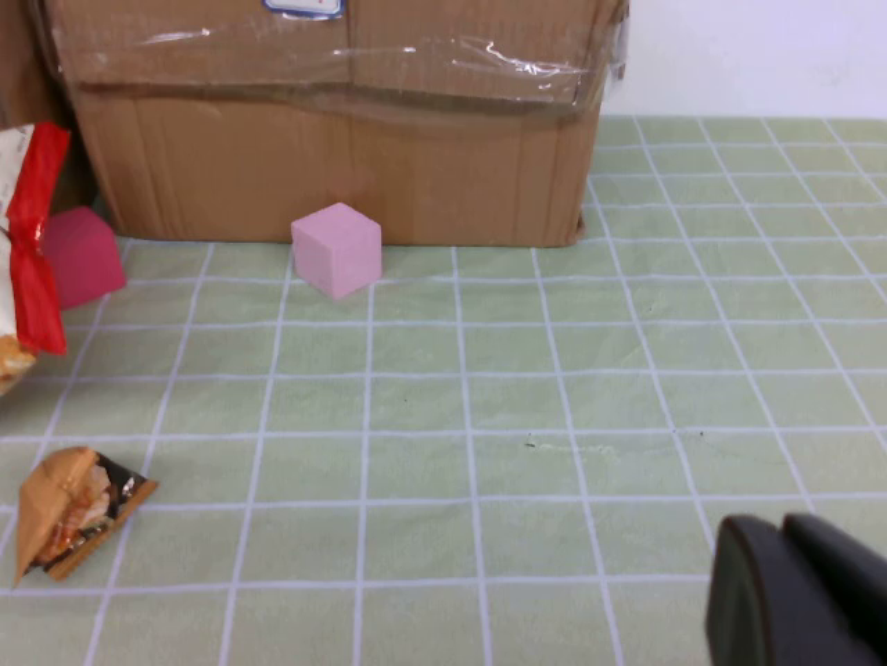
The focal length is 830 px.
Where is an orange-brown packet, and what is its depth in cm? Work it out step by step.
Position in the image: (69, 507)
Edge pixels: (29, 475), (99, 545)
Span in the image = √((99 - 29)² + (545 - 475)²) = 99 px
Real span ≈ 3.7 cm
Depth = focal length × real span / span in the image = 830 × 3.7 / 99 = 31.0 cm
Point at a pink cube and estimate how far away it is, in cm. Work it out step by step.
Position in the image: (337, 250)
Edge pixels: (296, 268), (381, 232)
Span in the image = √((381 - 296)² + (268 - 232)²) = 92 px
Real span ≈ 4.9 cm
Depth = focal length × real span / span in the image = 830 × 4.9 / 92 = 44.2 cm
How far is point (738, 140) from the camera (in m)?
0.56
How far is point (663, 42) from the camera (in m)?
0.56
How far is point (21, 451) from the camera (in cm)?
34.4
